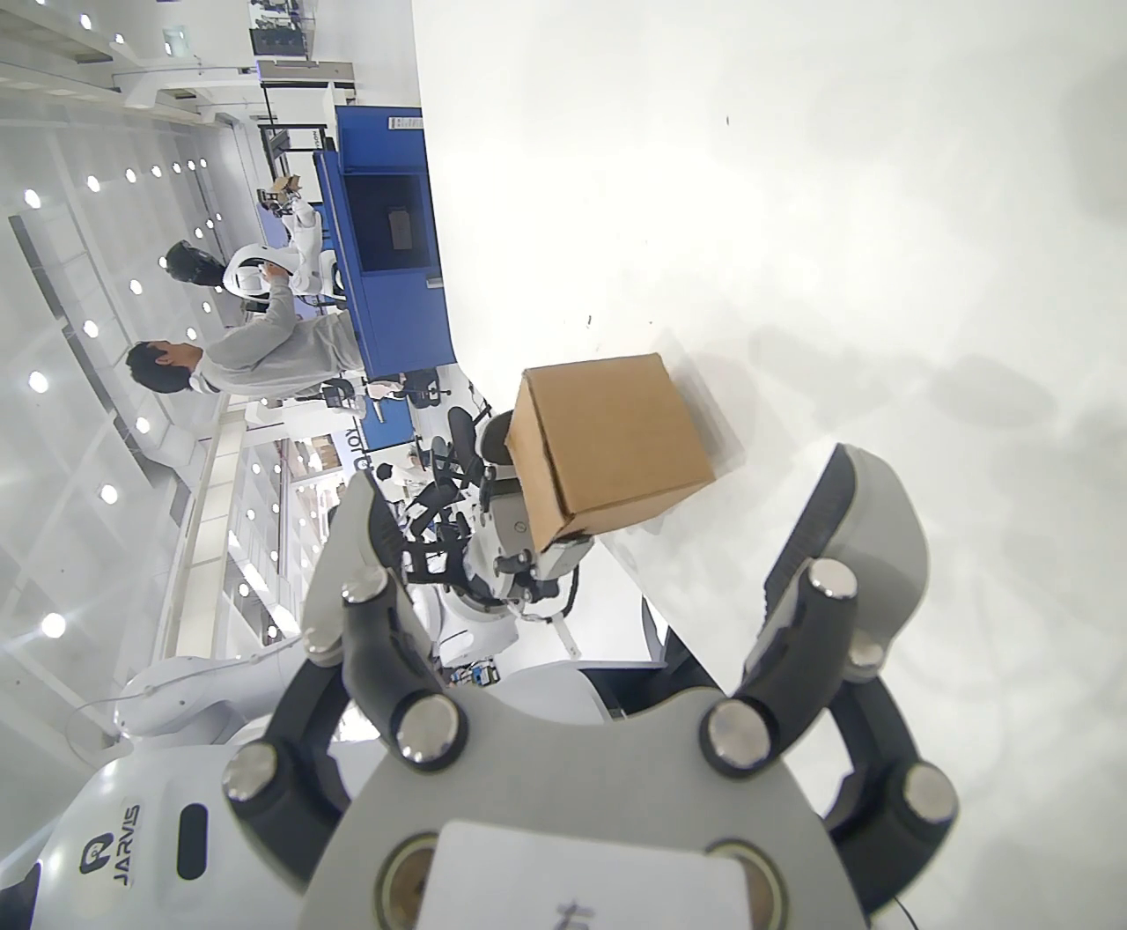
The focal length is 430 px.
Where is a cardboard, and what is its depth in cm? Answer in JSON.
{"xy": [604, 444], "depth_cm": 21.6}
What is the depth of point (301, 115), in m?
3.882
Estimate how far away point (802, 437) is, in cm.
19.9
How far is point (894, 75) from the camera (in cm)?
13.2
